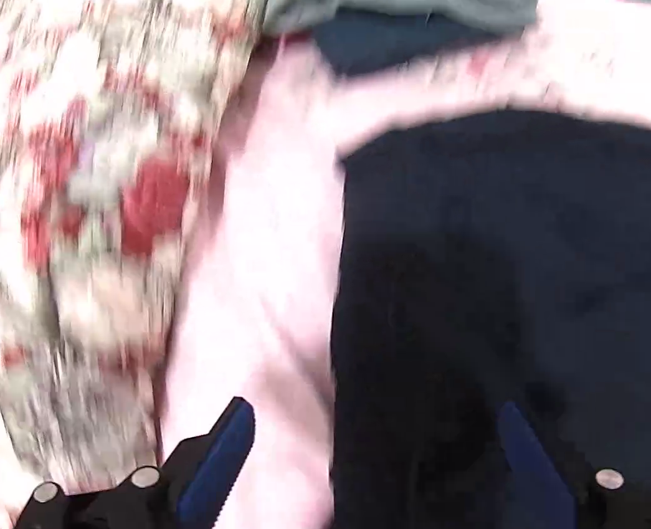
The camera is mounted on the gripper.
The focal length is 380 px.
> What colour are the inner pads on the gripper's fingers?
The inner pads on the gripper's fingers are blue.
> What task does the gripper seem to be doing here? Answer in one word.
Folding
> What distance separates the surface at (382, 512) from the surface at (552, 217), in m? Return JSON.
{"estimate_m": 0.23}
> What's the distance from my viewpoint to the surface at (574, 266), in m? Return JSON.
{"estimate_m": 0.22}
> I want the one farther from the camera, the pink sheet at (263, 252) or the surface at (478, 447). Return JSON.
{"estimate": "pink sheet at (263, 252)"}
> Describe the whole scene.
A two-fingered gripper is held over a pink sheet with a dark navy or black piece of cloth laid flat on the right. On the left is a bunched-up fabric with a red, white and grey floral pattern, and more grey and dark blue cloth lies at the top. The picture is somewhat blurry, and the sheet looks very bright in places.
